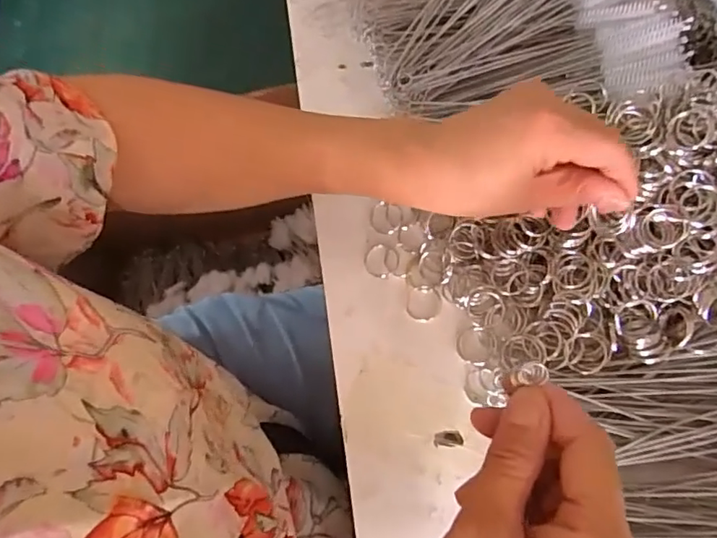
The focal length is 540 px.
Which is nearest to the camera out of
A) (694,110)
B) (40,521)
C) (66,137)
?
(40,521)

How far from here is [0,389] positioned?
0.19 m

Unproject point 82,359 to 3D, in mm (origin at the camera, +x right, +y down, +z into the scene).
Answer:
(-112, 37, 227)

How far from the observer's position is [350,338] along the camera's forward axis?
14.67 inches

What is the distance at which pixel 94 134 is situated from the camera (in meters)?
0.30

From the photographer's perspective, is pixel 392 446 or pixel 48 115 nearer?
pixel 48 115

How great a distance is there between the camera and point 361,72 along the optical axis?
442 millimetres

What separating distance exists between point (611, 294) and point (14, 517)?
1.054 ft

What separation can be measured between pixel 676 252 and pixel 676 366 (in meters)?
0.07

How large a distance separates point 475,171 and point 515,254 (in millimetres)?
103

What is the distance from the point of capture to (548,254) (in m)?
0.35

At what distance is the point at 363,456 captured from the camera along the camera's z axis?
35.2 cm

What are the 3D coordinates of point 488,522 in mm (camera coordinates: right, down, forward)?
(45, 87, 187)

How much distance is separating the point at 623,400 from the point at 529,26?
26.7 cm

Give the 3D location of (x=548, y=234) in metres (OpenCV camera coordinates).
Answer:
(0.125, -0.023, 0.352)

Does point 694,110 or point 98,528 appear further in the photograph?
point 694,110

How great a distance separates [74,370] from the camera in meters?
0.22

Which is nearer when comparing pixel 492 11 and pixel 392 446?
pixel 392 446

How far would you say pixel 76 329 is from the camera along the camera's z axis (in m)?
0.23

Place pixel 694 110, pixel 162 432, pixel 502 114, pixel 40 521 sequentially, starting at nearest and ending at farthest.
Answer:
pixel 40 521
pixel 162 432
pixel 502 114
pixel 694 110

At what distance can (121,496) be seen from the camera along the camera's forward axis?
0.671 ft

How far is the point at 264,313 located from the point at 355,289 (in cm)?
11.8
